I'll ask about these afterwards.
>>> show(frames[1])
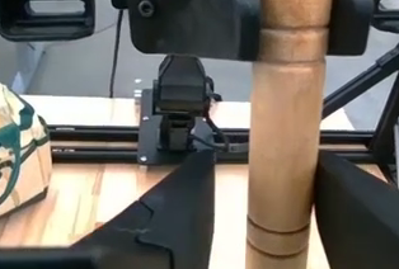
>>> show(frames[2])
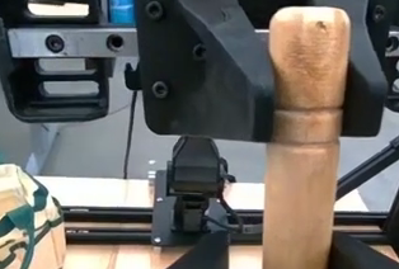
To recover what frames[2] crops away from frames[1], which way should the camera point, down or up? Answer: Down
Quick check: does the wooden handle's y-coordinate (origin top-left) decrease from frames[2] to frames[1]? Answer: Yes
